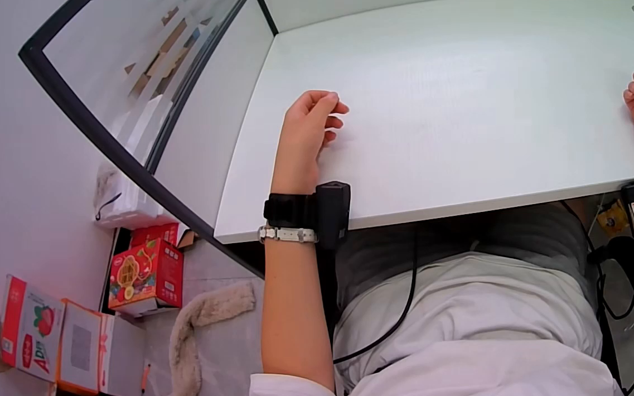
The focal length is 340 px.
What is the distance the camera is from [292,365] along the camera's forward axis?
13.36 inches

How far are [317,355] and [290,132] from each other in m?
0.251

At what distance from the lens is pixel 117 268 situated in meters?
1.490

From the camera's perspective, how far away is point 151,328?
147.2 centimetres

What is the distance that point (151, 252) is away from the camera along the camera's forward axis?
1.407 metres

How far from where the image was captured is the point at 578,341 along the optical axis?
29.1cm

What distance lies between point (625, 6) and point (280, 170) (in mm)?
807

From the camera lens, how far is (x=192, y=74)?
18.20 inches

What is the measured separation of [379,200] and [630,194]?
1.866 ft

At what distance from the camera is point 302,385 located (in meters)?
0.317

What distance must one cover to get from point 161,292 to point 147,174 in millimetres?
1151

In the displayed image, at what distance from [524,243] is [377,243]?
0.746ft

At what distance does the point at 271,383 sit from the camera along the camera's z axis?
32.1 cm

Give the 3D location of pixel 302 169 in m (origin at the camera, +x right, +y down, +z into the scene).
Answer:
(-0.016, -0.031, 0.377)

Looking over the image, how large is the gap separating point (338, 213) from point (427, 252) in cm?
18.8

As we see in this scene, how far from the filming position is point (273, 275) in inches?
14.34

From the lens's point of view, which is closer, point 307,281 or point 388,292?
point 307,281

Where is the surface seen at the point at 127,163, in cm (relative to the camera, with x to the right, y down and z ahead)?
(-21.7, -3.6, 34.4)

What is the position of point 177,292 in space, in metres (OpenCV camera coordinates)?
(-0.651, 0.410, 1.419)
